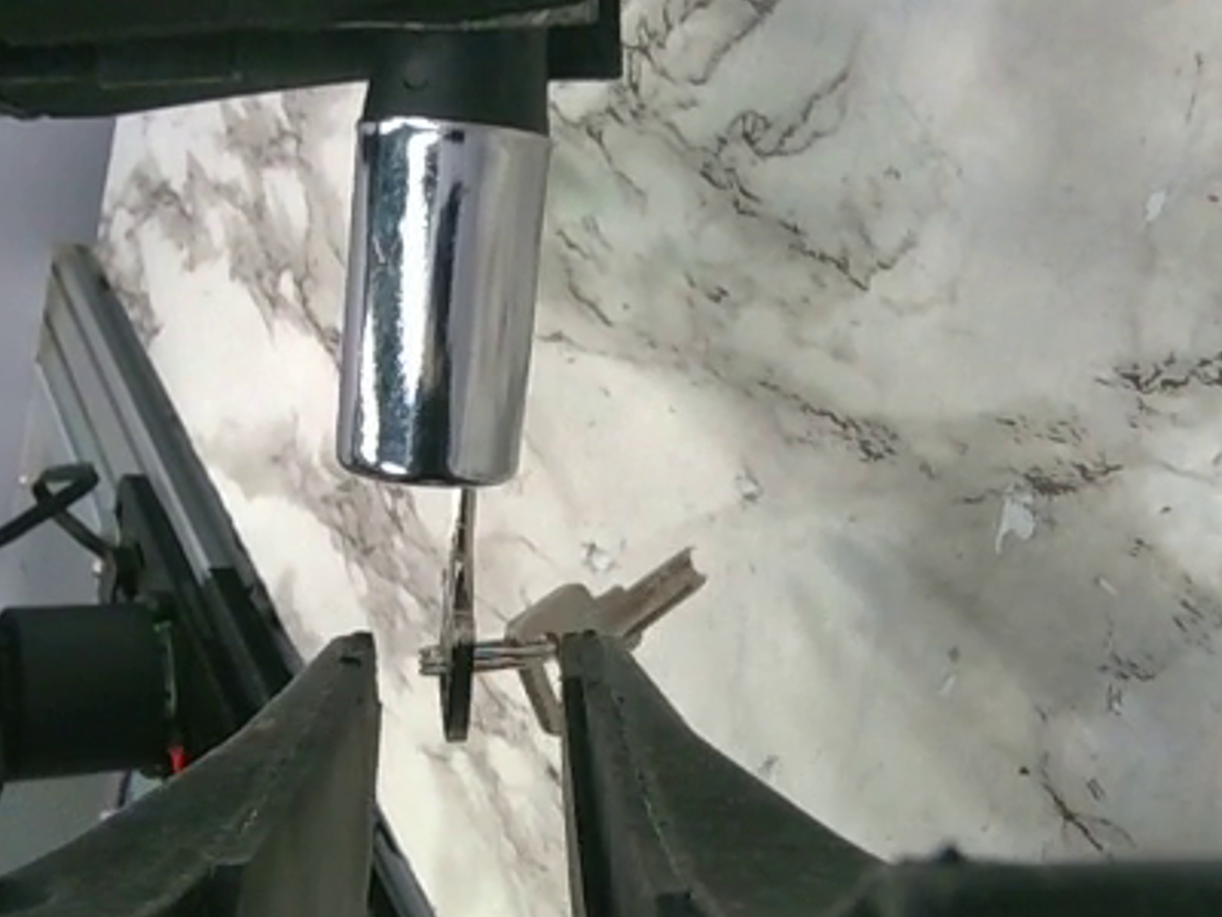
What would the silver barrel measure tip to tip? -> 1.5 inches
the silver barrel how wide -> 0.8 inches
